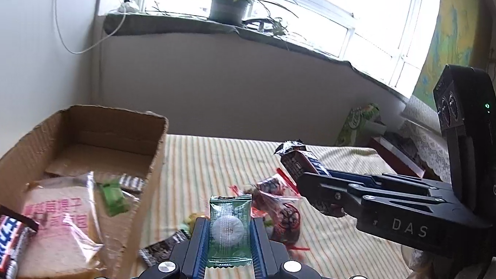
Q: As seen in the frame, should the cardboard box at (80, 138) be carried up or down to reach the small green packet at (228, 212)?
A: Down
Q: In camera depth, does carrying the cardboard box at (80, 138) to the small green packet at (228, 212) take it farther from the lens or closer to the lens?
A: Closer
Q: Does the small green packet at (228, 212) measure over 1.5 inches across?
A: No
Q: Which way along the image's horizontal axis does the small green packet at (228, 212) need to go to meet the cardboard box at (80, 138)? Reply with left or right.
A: Left
